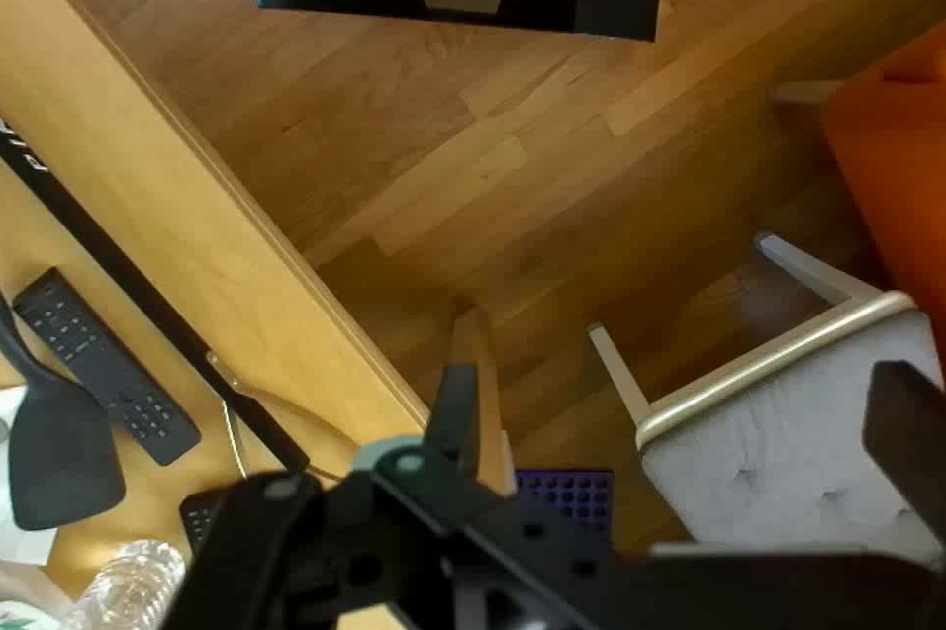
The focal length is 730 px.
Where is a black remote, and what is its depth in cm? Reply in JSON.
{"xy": [48, 304], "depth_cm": 57.7}
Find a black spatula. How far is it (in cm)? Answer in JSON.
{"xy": [66, 485], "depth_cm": 59.7}
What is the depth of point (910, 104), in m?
0.887
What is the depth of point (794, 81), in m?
1.285
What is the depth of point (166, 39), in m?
1.249
